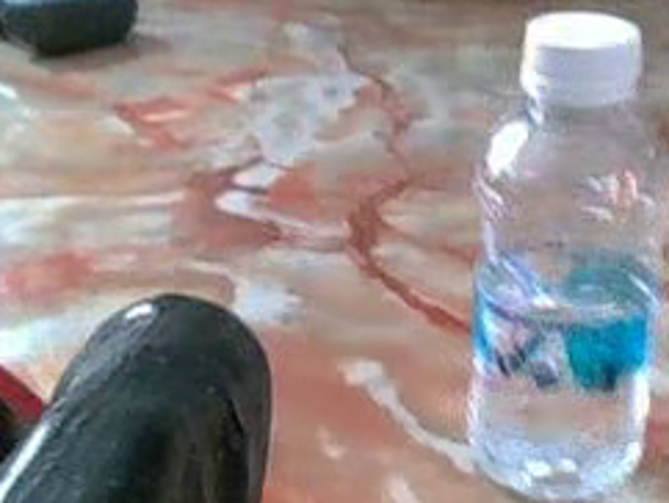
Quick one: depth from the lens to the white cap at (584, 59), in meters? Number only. 0.285
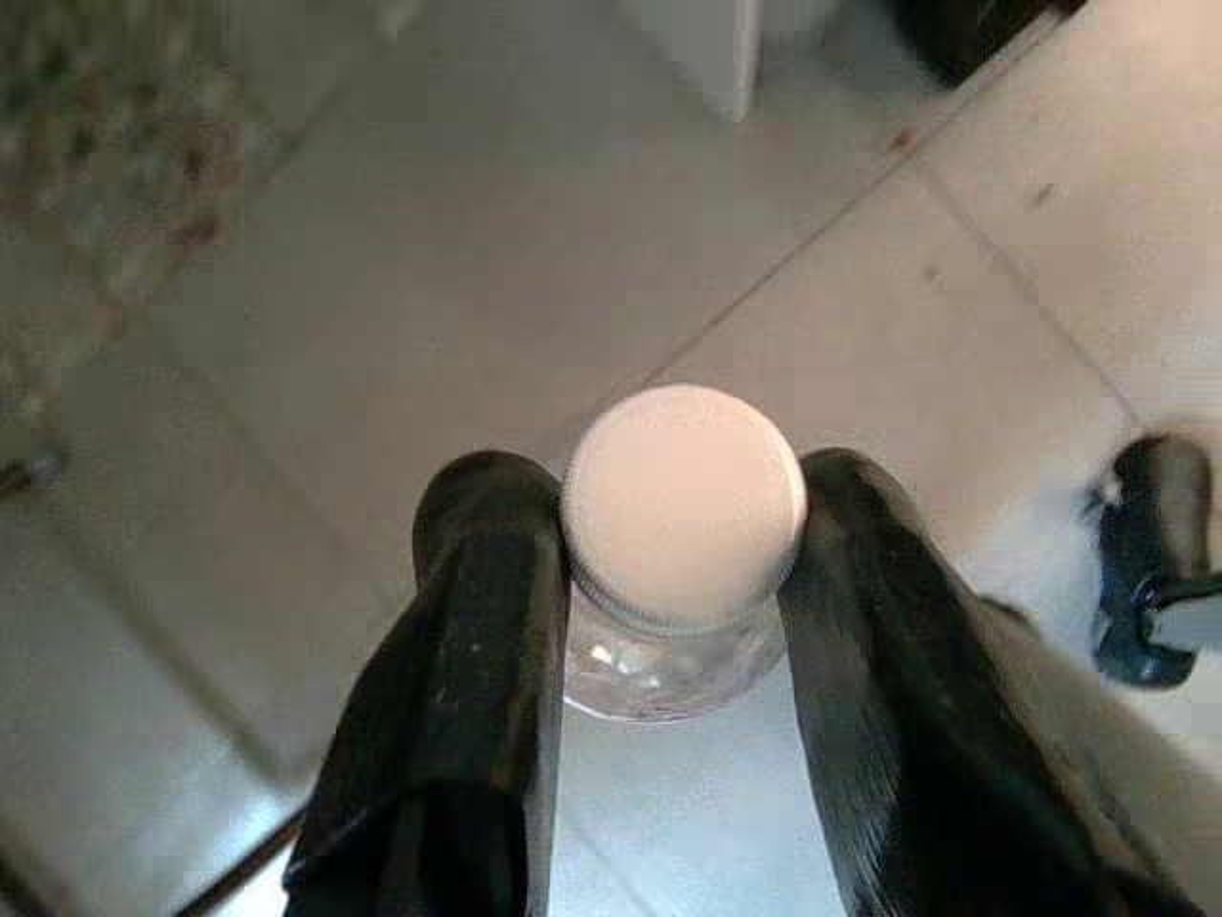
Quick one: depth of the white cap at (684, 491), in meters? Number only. 0.089
